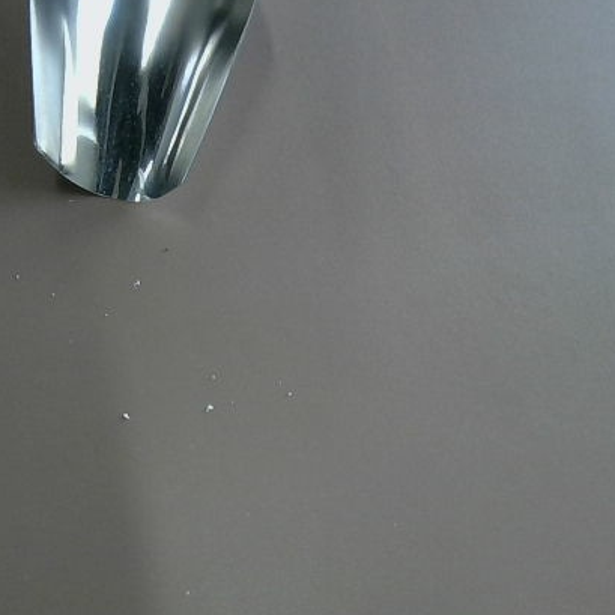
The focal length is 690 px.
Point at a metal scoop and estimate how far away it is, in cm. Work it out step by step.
Pixel: (139, 44)
Edge pixels: (29, 55), (236, 55)
Size in the image = 236 - 29 = 207 px
True size ≈ 9.1 cm
Depth = focal length × true size / size in the image = 690 × 9.1 / 207 = 30.3 cm
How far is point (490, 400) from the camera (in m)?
0.33
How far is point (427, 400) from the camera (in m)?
0.33
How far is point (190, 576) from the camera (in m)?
0.33
